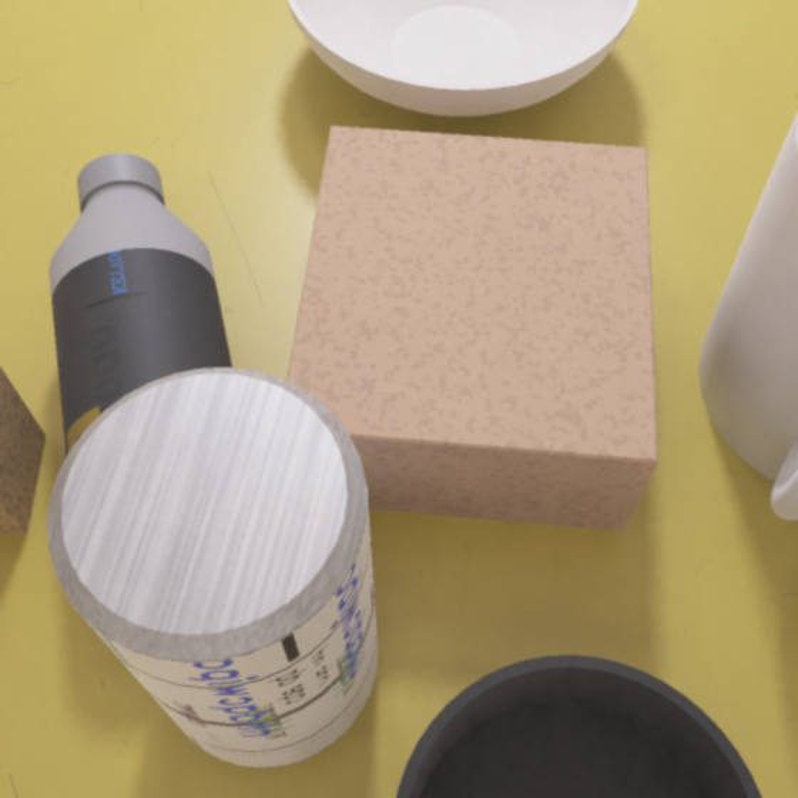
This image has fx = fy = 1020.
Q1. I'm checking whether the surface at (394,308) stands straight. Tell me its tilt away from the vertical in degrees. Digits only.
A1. 90

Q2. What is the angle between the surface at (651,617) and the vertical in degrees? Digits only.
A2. 90

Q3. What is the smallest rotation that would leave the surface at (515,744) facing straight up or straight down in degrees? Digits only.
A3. 0

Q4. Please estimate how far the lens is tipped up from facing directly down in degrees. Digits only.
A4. 30

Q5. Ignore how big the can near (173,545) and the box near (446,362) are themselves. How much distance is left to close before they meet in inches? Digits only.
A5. 0.8

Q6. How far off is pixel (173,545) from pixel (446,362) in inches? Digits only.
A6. 4.9

